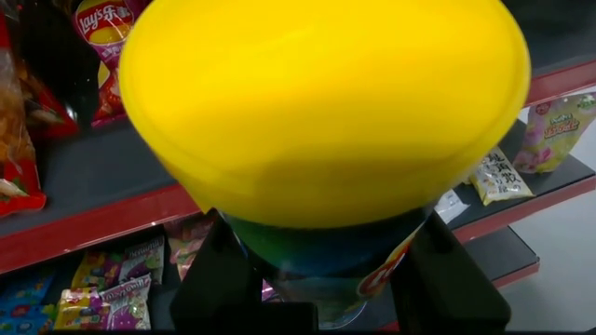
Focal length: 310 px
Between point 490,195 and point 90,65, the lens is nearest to point 90,65.
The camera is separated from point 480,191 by 76 cm.
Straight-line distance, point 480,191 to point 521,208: 11 cm.
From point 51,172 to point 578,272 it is 160 cm.
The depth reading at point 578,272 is 112 cm.
